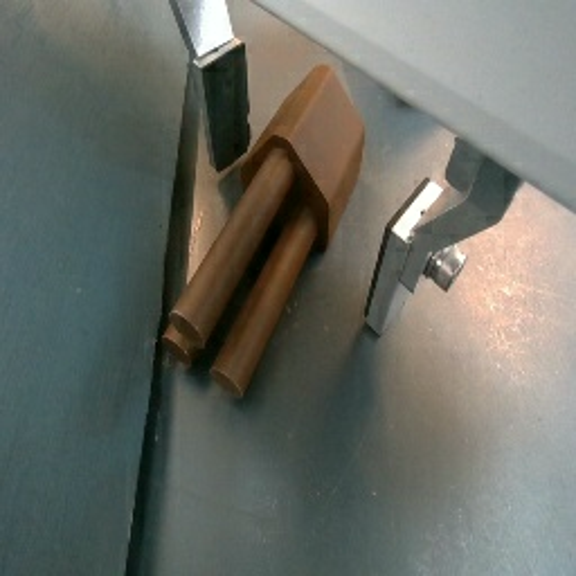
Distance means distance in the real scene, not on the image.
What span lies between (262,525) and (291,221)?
7.9 centimetres

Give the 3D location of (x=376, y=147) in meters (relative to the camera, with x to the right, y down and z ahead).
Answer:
(0.049, -0.054, 0.179)

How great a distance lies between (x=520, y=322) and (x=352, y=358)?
6.4 centimetres

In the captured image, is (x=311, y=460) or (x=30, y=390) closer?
(x=30, y=390)

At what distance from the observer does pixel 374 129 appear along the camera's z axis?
0.606 ft

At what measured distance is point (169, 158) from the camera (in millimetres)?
162

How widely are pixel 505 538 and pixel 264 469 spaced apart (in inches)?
2.78

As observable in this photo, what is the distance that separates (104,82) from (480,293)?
0.553 feet

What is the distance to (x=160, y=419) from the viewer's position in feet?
0.390

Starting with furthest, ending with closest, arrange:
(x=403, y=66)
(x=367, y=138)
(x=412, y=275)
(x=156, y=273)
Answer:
(x=367, y=138) → (x=156, y=273) → (x=412, y=275) → (x=403, y=66)

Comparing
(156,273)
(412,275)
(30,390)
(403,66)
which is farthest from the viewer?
(156,273)

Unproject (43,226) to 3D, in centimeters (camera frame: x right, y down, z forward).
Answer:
(-7.4, -1.4, 10.8)

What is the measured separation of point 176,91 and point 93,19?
0.042 metres

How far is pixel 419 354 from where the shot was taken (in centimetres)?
12.6

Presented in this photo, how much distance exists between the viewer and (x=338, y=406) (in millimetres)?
119

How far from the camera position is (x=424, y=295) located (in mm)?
137

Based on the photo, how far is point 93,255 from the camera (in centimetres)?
11.6

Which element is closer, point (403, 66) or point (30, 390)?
point (403, 66)

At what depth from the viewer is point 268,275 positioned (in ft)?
0.408

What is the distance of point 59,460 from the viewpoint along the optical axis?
0.089 m

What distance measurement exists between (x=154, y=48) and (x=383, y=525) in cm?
19.5

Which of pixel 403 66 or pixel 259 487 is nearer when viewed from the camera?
pixel 403 66

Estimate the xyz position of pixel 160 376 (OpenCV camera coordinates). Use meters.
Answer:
(-0.043, 0.024, 0.125)
